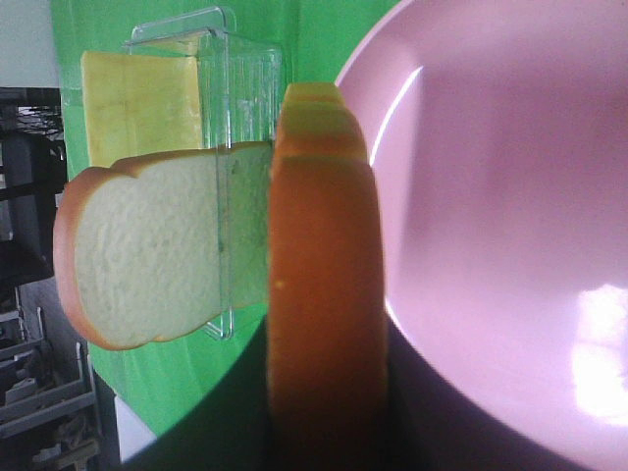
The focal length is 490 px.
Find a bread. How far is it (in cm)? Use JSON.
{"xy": [138, 244], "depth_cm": 24.2}
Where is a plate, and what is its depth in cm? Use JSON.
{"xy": [489, 105], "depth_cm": 19.8}
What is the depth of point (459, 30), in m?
0.198
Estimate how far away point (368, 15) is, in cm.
24.7
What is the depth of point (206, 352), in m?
0.420
